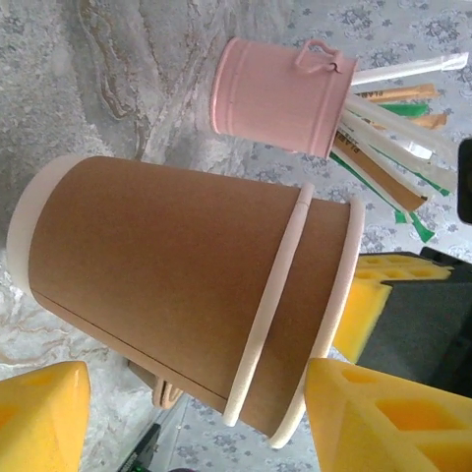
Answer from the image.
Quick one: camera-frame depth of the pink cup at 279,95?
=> 33.4 centimeters
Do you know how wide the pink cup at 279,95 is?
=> 11.3 centimeters
